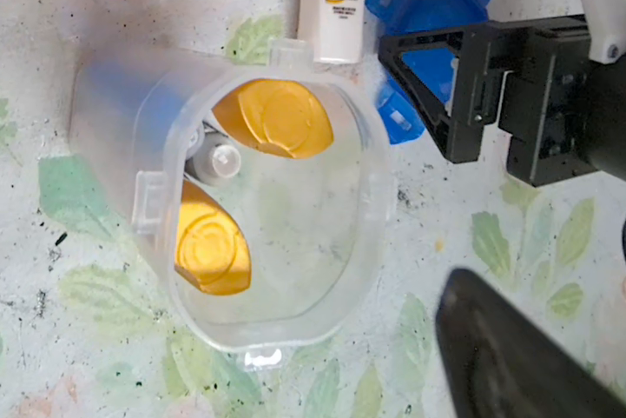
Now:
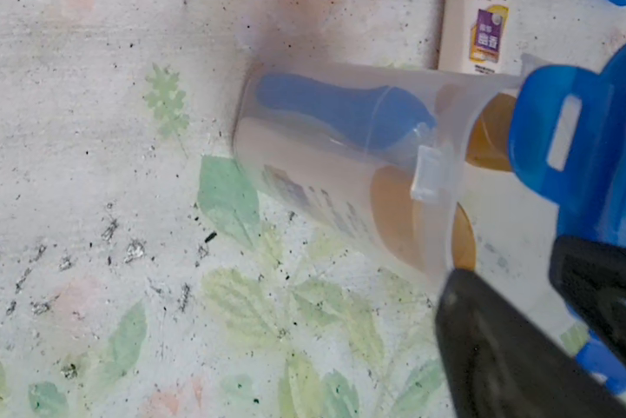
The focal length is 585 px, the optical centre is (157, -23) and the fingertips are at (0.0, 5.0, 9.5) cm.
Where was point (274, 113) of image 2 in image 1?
[103, 108]
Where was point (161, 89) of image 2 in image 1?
out of view
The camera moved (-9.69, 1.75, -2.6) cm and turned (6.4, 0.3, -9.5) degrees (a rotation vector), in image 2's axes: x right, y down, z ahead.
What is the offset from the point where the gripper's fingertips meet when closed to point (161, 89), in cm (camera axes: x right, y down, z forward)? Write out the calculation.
In image 1: out of view, so can't triangulate
Estimated depth ≈ 29.0 cm
Right of the camera ≈ 0.2 cm
Down from the camera ≈ 5.2 cm
From the fingertips = (right, down, depth) − fingertips = (0.2, 5.2, 29.0) − (0.0, 5.0, 9.5) = (0.2, 0.2, 19.5) cm
Between the fingers? no
